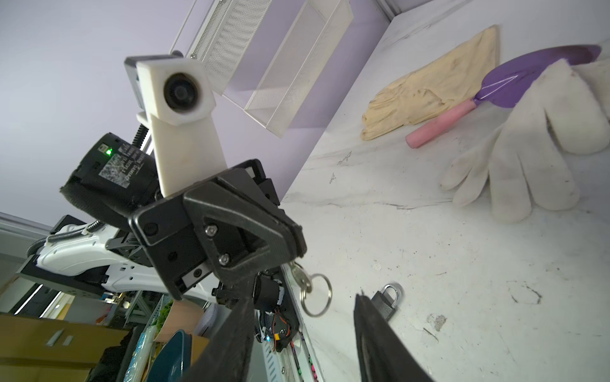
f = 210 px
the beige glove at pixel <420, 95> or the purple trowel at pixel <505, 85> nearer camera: The purple trowel
